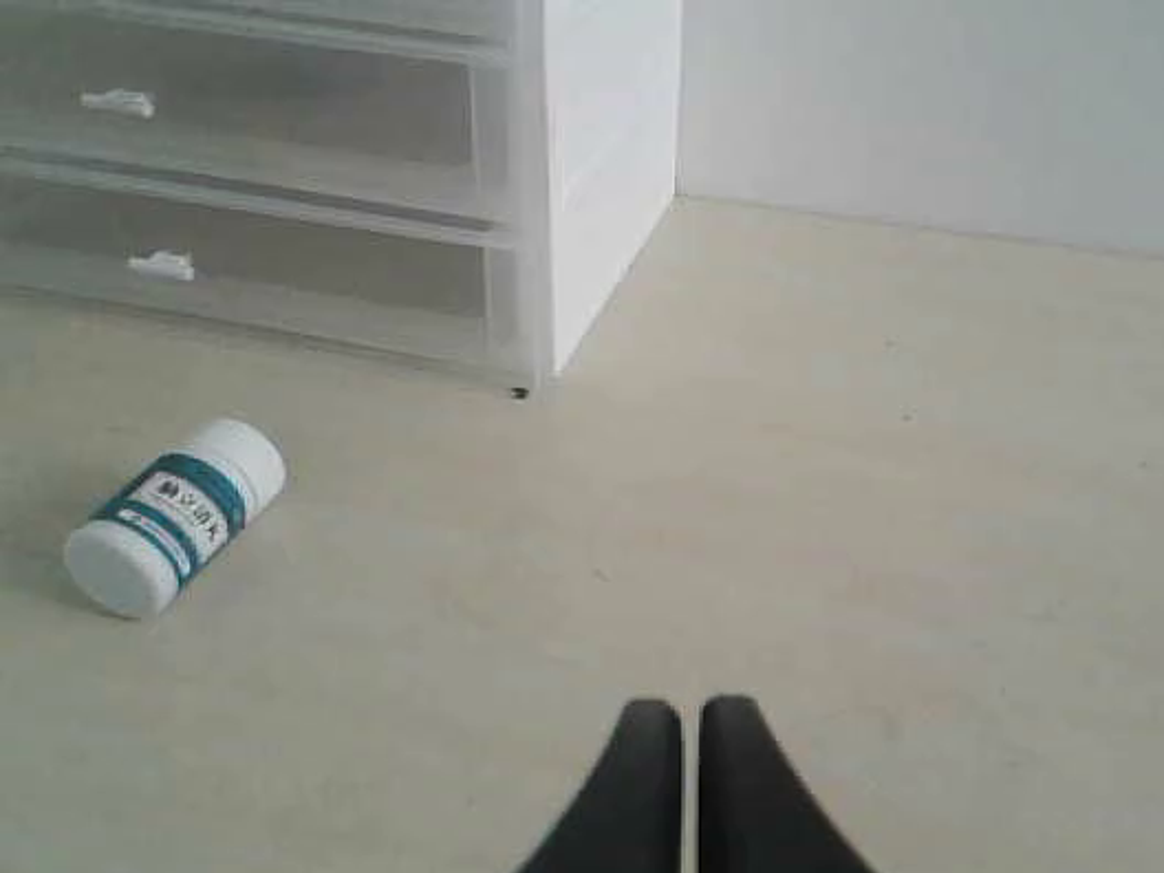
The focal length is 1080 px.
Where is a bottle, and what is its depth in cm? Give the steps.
Location: (203, 490)
Opposite edges: (91, 598), (256, 433)
Size in pixels = √((256 - 91)² + (598 - 433)²) = 233 px
Real size ≈ 7.7 cm
Distance = focal length · real size / size in pixels = 1080 · 7.7 / 233 = 35.7 cm
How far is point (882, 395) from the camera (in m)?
0.494
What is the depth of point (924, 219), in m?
0.650
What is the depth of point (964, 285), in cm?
59.1
